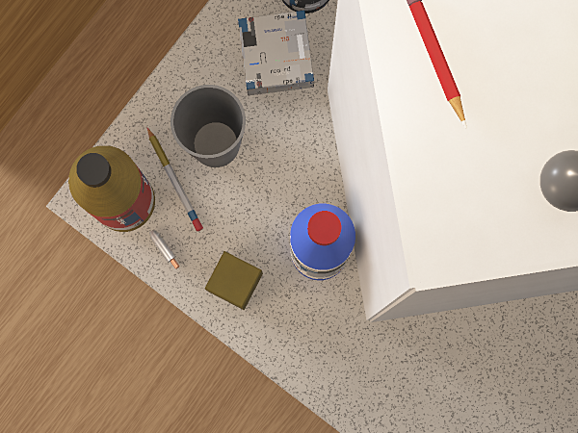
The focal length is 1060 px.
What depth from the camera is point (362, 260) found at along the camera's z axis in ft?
3.430

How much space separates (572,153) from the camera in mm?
681

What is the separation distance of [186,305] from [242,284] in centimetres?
7.8

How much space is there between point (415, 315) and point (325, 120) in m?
0.231

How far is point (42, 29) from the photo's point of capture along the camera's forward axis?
1742 mm

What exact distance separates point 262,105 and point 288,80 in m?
0.044

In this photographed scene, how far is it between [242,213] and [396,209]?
0.446 metres

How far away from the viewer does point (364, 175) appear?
888 mm

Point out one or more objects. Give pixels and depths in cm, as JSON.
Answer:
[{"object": "bottle", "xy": [321, 241], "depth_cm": 94.3}, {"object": "pencil", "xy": [174, 181], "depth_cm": 113.5}, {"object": "ball", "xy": [571, 180], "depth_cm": 67.1}, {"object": "cube", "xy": [234, 280], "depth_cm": 108.3}]

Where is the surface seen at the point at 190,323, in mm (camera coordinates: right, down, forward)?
(-170, 185, 1814)

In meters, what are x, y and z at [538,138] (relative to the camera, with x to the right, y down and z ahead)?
(0.167, -0.052, 0.715)

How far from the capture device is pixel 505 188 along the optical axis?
2.331ft

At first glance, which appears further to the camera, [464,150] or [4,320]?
[4,320]

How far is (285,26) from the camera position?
3.738 feet

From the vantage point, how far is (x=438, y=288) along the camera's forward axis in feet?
2.317

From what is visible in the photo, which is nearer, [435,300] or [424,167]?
[424,167]

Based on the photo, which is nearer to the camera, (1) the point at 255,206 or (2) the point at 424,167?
(2) the point at 424,167

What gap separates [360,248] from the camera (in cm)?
104.7
